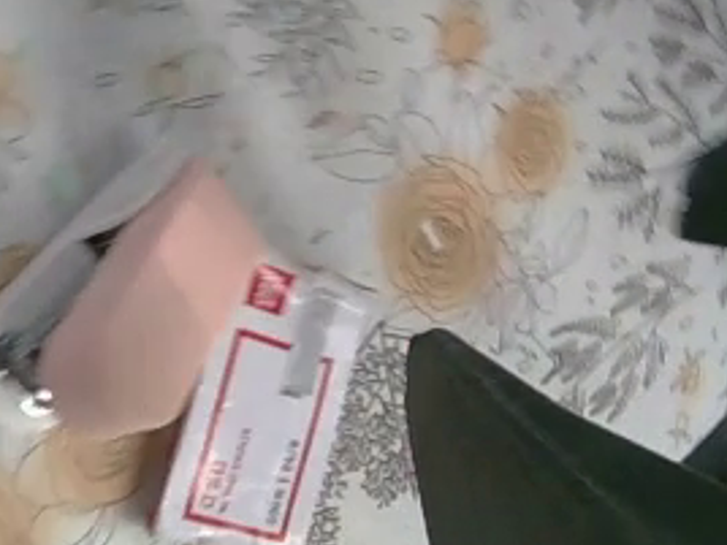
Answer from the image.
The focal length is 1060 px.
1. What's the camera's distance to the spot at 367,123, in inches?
Looks like 10.5in.
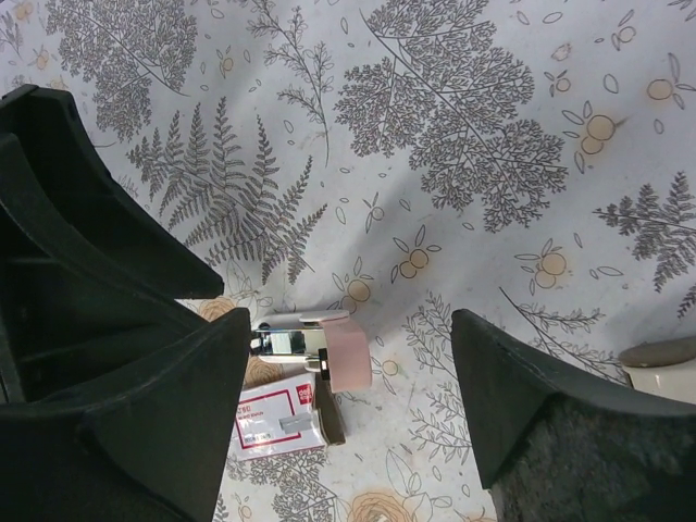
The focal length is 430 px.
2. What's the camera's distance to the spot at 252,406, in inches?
Looks like 9.5in.
